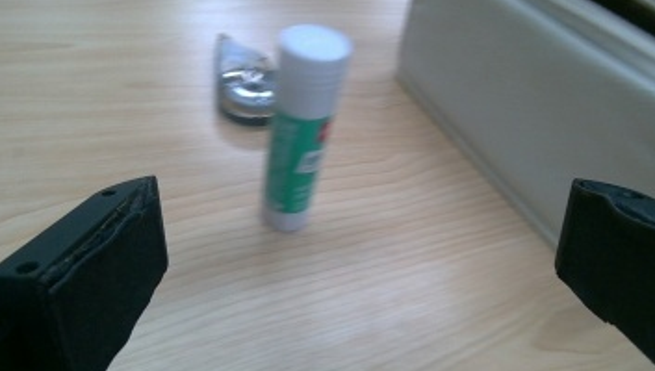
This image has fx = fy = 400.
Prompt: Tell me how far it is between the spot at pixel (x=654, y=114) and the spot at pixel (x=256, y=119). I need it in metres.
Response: About 0.20 metres apart.

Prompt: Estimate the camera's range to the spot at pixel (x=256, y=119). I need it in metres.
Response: I'd say 0.26 metres.

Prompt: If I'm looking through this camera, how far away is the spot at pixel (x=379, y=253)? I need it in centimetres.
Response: 20 centimetres, roughly.

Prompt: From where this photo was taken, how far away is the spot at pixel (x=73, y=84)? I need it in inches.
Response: The camera is 10 inches from the spot at pixel (x=73, y=84).

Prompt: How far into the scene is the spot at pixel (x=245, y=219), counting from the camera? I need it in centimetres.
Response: The spot at pixel (x=245, y=219) sits about 20 centimetres away.

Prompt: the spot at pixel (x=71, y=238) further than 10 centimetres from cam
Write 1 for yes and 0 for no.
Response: 0

